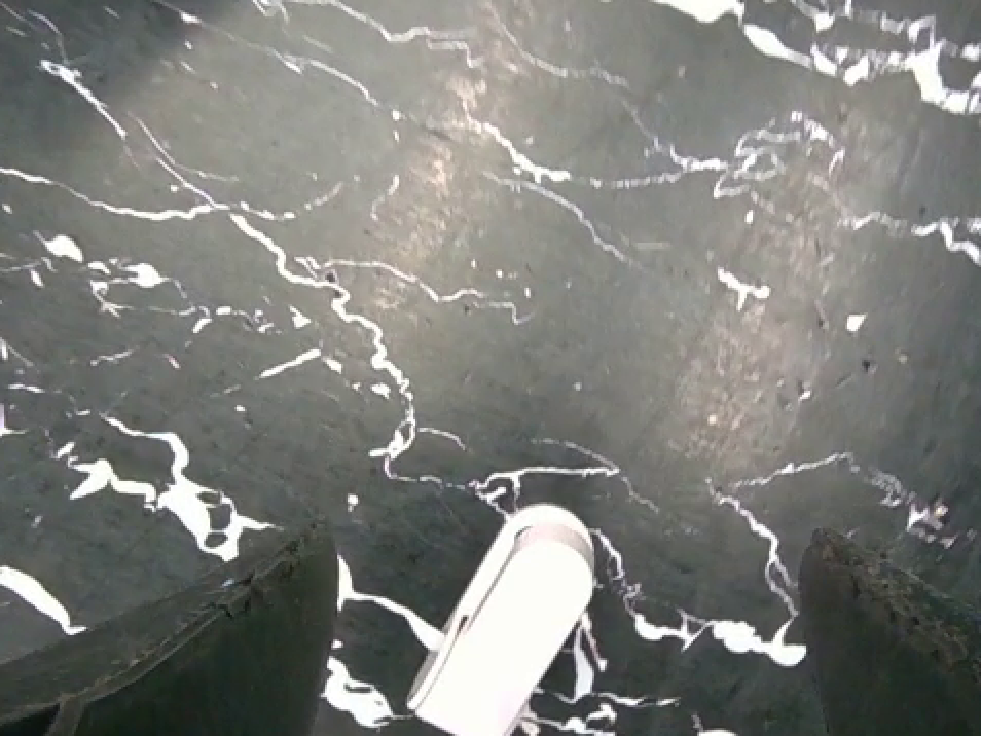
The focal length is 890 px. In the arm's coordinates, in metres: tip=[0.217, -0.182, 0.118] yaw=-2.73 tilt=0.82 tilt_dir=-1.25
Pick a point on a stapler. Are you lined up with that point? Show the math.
Stapler: pixel (527, 597)
Spot straight below the gripper: (534, 474)
Error right in the image ≈ -0.004 m
Error up in the image ≈ -0.026 m
Image right, in the arm's axes = (cos(yaw), sin(yaw)) = (cos(-2.73), sin(-2.73)) = (-0.916, -0.400)
Image up, in the arm's axes = (-sin(yaw), cos(yaw)) = (0.400, -0.916)
Move = error right × image right + error up × image up = -0.004 × (-0.916, -0.400) + (-0.026) × (0.400, -0.916) = (-0.007, 0.025) m
Target = tip + move = (0.217, -0.182) + (-0.007, 0.025) = (0.210, -0.157) m
Length of the move = √((-0.007)² + 0.025²) = 0.026 m
Lined up (within 0.02 m)? 0.026 ≥ 0.02, so no
